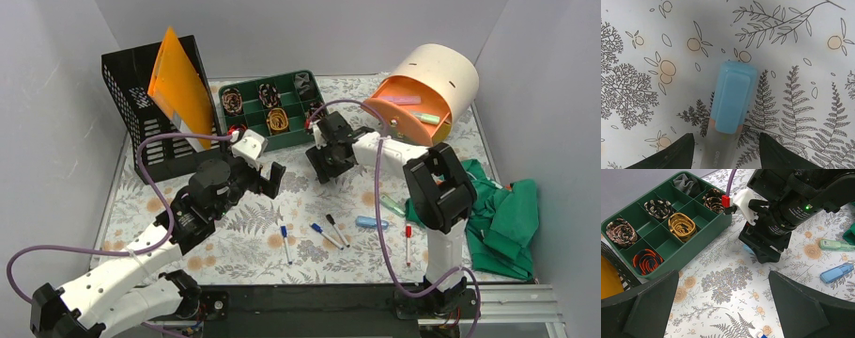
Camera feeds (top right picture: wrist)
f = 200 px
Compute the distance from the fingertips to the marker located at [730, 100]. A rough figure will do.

Approximately 38 mm.

